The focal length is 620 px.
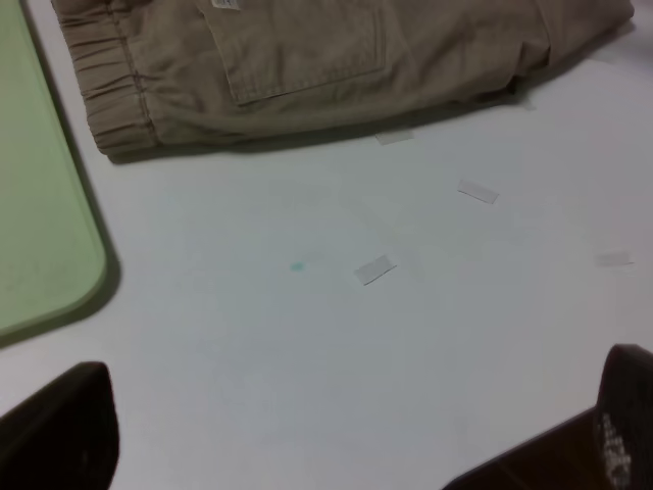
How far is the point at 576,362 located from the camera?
0.402m

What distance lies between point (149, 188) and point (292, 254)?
11.8cm

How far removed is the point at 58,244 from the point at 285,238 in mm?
150

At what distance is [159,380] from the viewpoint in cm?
37.4

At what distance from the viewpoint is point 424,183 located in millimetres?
478

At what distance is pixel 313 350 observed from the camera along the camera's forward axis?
15.43 inches

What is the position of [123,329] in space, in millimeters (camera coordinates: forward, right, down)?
(390, -127, 55)

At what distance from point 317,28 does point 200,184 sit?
167 millimetres

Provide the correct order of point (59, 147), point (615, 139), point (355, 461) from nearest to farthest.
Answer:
point (355, 461) → point (59, 147) → point (615, 139)

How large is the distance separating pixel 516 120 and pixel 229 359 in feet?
1.034

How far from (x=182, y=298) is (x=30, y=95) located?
0.218 metres

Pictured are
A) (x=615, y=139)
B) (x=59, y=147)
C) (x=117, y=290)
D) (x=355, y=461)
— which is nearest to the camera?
(x=355, y=461)

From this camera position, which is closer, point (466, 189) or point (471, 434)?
point (471, 434)

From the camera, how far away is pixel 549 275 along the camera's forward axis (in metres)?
0.439

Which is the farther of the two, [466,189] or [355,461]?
[466,189]

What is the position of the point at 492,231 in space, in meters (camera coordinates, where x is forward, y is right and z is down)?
(0.457, 0.122, -0.008)

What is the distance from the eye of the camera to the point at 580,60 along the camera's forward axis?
1.892 feet

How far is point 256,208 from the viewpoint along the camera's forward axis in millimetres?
451

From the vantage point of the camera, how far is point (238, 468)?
348 mm

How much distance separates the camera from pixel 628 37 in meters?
0.602

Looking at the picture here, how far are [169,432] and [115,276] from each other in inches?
4.45

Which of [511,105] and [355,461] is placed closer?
[355,461]

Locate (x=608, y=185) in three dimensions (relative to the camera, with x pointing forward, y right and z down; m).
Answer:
(0.492, 0.222, -0.045)
